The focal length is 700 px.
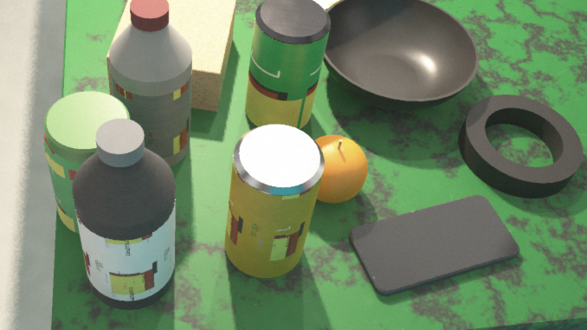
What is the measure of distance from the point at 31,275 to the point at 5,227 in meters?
0.121

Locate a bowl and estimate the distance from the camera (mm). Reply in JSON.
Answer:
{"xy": [398, 51], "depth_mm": 770}

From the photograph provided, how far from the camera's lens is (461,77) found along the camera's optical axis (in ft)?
2.352

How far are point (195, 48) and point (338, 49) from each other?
6.45 inches

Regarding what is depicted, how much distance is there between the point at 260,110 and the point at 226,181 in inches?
2.99

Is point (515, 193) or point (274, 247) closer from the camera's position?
point (274, 247)

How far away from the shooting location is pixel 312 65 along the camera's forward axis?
2.014 ft

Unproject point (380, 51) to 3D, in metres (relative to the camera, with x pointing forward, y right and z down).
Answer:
(0.767, 0.095, -0.124)

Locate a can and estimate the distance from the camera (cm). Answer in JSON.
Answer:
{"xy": [286, 60], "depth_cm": 59.9}

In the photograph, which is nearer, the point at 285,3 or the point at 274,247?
the point at 274,247

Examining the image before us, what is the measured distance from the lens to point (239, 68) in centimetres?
72.8

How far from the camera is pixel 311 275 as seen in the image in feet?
1.912

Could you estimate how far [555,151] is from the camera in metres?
0.700

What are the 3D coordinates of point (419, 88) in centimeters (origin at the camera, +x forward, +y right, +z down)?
(73.7, 13.1, -8.0)

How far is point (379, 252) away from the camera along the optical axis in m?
0.596

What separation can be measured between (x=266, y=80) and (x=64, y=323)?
0.265 metres

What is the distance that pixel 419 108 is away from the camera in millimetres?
677

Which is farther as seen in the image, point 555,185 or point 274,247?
point 555,185

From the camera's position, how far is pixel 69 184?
1.704 ft

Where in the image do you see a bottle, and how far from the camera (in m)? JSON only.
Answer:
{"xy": [125, 217], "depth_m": 0.451}
